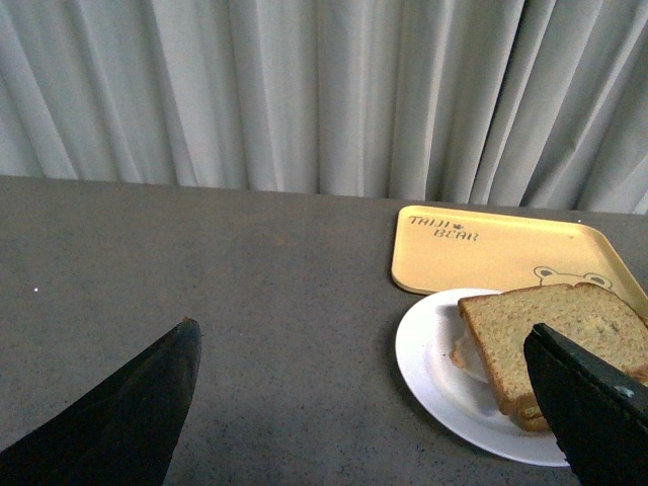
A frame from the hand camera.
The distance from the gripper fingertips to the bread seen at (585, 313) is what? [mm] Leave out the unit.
350

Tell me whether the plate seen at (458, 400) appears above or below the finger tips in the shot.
below

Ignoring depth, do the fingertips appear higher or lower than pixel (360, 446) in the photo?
higher

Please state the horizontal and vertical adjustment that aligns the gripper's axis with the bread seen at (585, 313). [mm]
right 229, down 163

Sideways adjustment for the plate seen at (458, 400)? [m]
right 0.113

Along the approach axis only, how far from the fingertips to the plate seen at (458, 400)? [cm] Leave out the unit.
16.9

